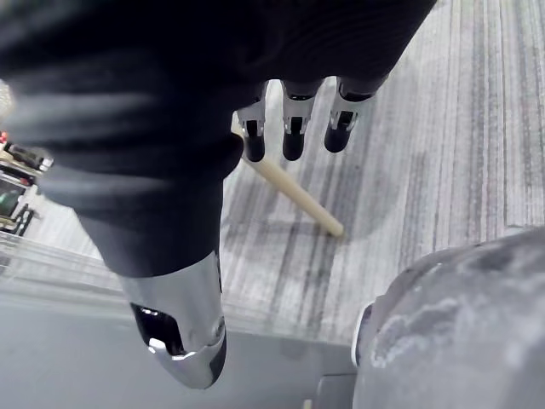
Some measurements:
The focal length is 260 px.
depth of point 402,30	2.6 in
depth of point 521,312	2.4 in
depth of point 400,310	3.3 in
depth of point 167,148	2.0 in
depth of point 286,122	6.0 in
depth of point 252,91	2.3 in
